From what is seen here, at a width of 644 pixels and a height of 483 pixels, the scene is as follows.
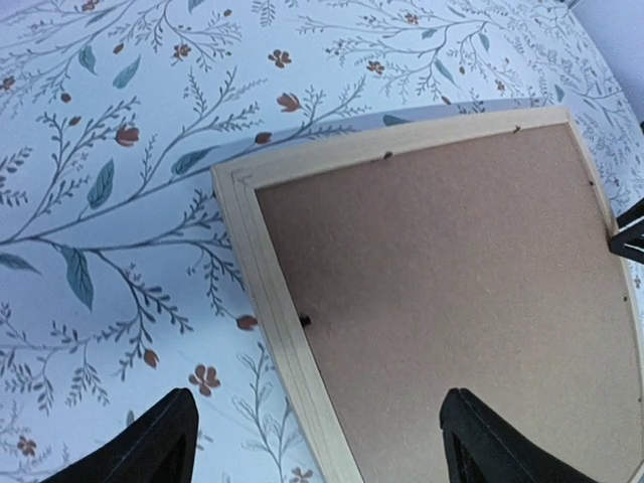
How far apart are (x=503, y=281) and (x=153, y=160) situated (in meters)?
0.236

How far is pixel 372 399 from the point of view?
0.172 m

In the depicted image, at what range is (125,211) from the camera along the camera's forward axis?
173 mm

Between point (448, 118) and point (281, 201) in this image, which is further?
point (448, 118)

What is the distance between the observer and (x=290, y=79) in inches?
8.59

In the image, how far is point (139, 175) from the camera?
0.587 ft

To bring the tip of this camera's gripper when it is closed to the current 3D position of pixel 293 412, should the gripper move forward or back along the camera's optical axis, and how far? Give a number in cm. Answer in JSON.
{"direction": "forward", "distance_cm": 6.8}

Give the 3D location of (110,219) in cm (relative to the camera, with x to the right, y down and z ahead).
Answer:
(-11.8, -1.0, 16.9)

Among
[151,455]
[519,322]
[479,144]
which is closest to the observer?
[151,455]

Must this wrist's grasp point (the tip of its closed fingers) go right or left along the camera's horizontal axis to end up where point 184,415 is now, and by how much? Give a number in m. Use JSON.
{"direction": "left", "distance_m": 0.039}

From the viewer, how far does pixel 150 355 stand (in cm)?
16.0

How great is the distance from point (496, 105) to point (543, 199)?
9.8cm

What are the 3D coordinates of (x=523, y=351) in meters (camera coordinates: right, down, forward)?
(0.142, 0.080, 0.201)

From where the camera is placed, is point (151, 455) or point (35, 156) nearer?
point (151, 455)

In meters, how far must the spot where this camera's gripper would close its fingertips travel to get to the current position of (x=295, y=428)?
0.095

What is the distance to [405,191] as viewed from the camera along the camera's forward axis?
20.5 centimetres

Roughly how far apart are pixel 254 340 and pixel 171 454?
0.100m

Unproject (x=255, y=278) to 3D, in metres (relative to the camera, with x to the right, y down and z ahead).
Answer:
(-0.032, 0.021, 0.171)

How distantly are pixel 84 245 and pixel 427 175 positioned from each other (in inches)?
8.36

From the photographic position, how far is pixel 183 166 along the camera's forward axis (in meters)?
0.187

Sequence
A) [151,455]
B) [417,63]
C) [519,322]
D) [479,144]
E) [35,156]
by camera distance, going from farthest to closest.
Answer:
[417,63], [479,144], [519,322], [35,156], [151,455]

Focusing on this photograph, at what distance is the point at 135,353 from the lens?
6.21 inches

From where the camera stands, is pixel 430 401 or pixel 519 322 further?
pixel 519 322

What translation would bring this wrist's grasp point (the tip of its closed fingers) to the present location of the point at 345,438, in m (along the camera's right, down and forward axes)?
(0.014, 0.056, 0.069)

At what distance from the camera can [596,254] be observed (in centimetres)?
24.3

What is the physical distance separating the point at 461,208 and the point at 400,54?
140 mm

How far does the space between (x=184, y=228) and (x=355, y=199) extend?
9.8 centimetres
